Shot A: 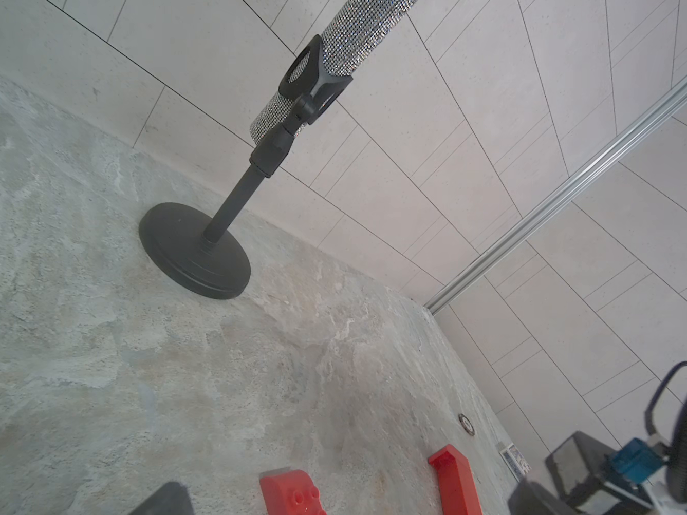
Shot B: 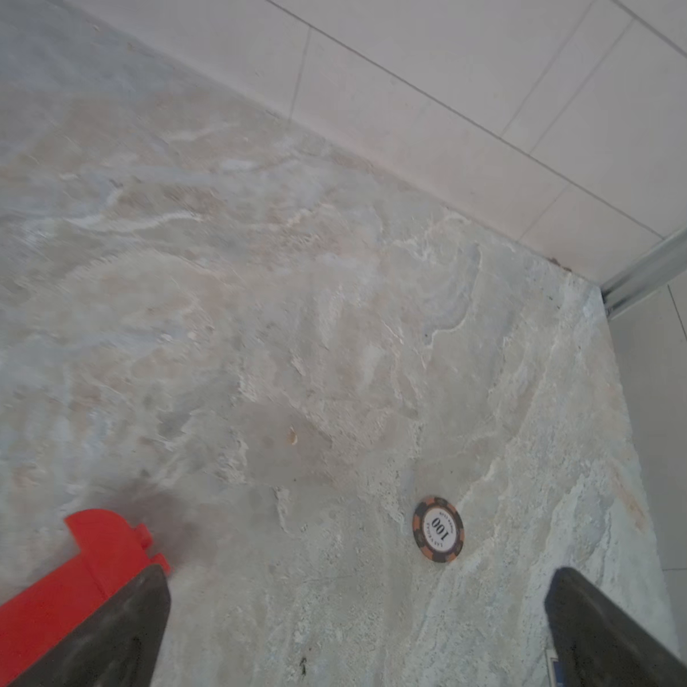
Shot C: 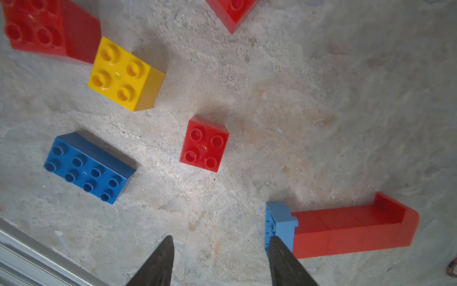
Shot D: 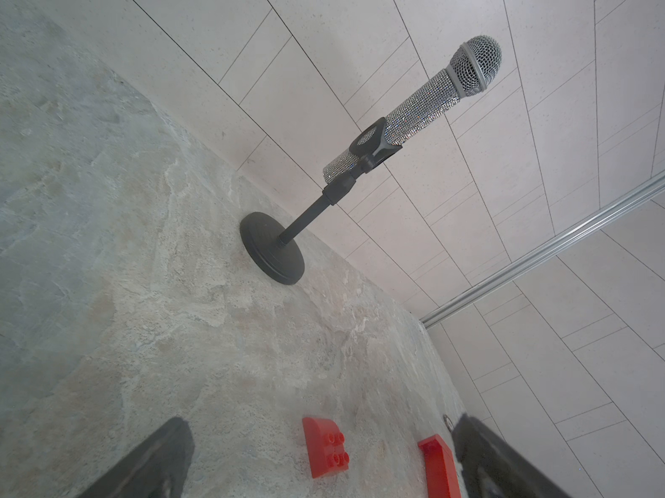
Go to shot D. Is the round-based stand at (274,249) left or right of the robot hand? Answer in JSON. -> {"estimate": "left"}
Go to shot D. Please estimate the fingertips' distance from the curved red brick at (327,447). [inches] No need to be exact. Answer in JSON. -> {"estimate_in": 7}
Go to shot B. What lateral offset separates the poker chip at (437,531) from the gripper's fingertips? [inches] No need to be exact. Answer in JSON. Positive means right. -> {"right_in": 2}
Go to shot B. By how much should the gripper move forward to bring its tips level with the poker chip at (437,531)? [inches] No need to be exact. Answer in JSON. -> {"estimate_in": 5}
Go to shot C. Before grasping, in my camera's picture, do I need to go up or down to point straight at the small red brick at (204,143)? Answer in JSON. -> {"estimate": "up"}
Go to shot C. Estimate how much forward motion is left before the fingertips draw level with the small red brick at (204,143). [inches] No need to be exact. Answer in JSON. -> {"estimate_in": 2}
